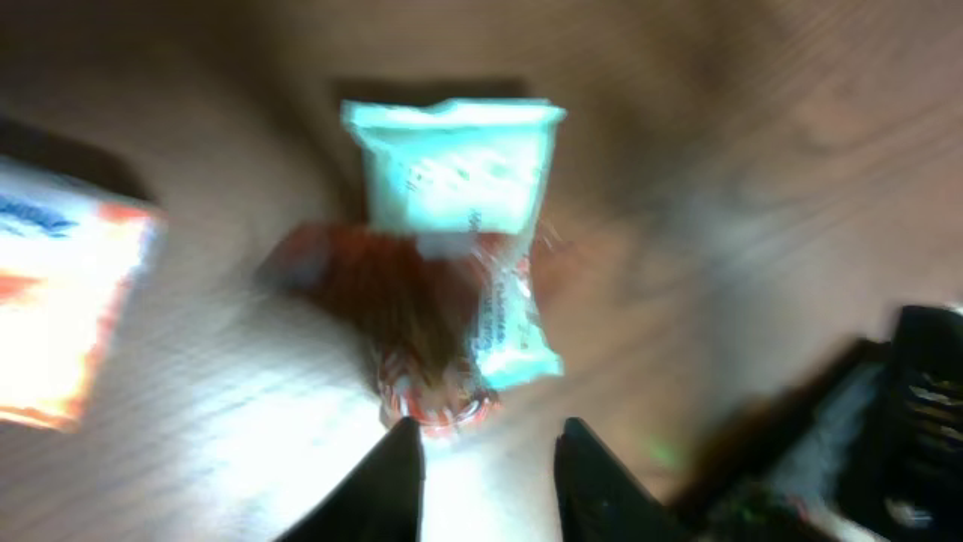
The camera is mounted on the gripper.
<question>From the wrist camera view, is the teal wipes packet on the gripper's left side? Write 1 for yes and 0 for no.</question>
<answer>1</answer>
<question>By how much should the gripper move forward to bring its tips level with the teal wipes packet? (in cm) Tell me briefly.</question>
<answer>Something like 11.9 cm.</answer>
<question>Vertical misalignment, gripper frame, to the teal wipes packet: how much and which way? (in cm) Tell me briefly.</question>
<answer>I'd say 3.0 cm up.</answer>
